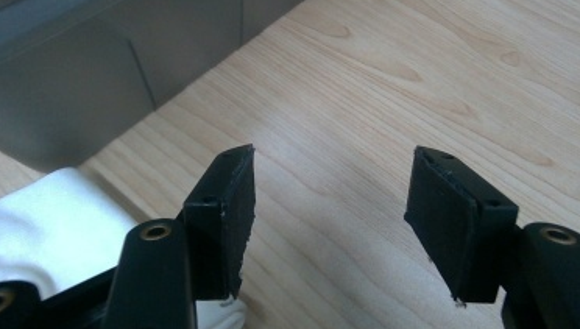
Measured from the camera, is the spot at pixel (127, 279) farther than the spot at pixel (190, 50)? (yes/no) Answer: no
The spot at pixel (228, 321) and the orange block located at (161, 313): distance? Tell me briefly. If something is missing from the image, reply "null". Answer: null
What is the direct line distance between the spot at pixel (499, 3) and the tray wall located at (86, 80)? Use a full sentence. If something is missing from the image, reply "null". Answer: The real-world distance between the spot at pixel (499, 3) and the tray wall located at (86, 80) is approximately 26.3 cm.
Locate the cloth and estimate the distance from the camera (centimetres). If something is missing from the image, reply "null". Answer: (42, 220), 12.6 cm
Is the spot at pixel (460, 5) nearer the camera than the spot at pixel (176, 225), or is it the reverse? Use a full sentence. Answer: Of the spot at pixel (460, 5) and the spot at pixel (176, 225), the shallower in depth is the spot at pixel (176, 225).
